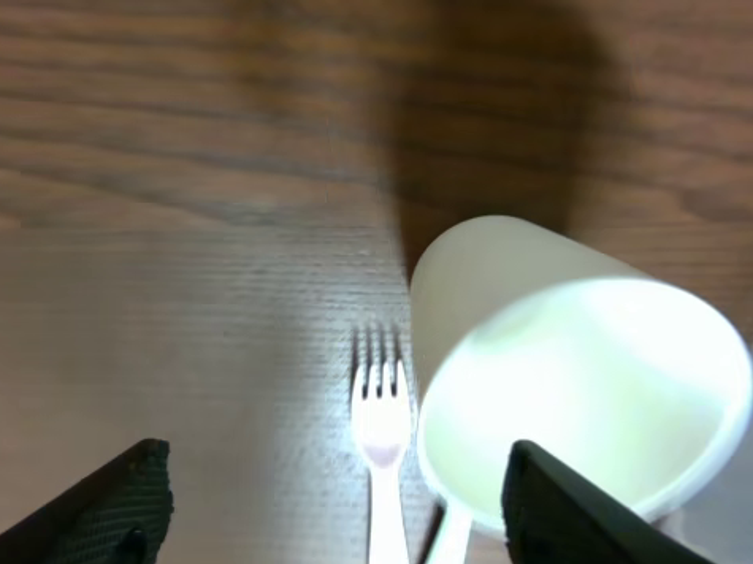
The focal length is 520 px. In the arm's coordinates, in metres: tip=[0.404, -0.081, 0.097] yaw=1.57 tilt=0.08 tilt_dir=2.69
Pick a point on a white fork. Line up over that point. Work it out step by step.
White fork: pixel (379, 401)
Spot straight below the gripper: (316, 268)
Offset right in the image ~ 0.027 m
Offset up in the image ~ -0.062 m
Image right, in the arm's axes = (cos(yaw), sin(yaw)) = (cos(1.57), sin(1.57)) = (0.001, 1.000)
Image up, in the arm's axes = (-sin(yaw), cos(yaw)) = (-1.000, 0.001)
Move = offset right * image right + offset up * image up = 0.027 * (0.001, 1.000) + (-0.062) * (-1.000, 0.001) = (0.062, 0.027) m
New position = tip + move = (0.404, -0.081) + (0.062, 0.027) = (0.466, -0.054) m
Length of the move = sqrt(0.062**2 + 0.027**2) = 0.068 m
Lined up already (within 0.02 m)? 0.068 >= 0.02, so no
